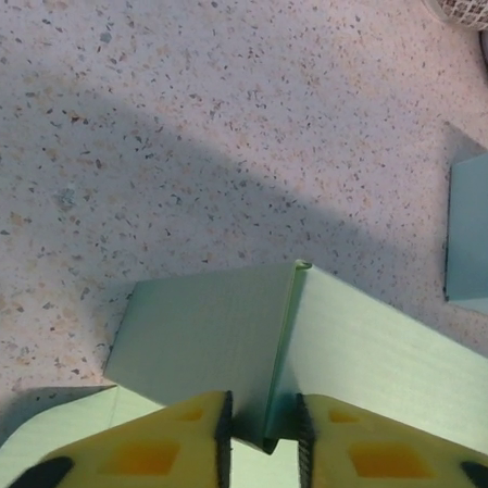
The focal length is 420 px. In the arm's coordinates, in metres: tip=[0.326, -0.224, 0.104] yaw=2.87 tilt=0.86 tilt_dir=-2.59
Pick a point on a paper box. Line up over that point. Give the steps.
Paper box: pixel (267, 334)
Where the gripper would land: (265, 415)
Error right in the picture ≈ 0.000 m
Error up in the picture ≈ 0.019 m
Picture right, in the arm's axes = (cos(yaw), sin(yaw)) = (cos(2.87), sin(2.87)) = (-0.963, 0.268)
Picture up, in the arm's axes = (-sin(yaw), cos(yaw)) = (-0.268, -0.963)
Move = error right × picture right + error up × picture up = 0.000 × (-0.963, 0.268) + 0.019 × (-0.268, -0.963) = (-0.005, -0.018) m
Goal = tip + move = (0.326, -0.224) + (-0.005, -0.018) = (0.321, -0.242) m
Distance to move = √((-0.005)² + (-0.018)²) = 0.019 m
Already lined up (within 0.02 m)? 0.019 < 0.02, so yes
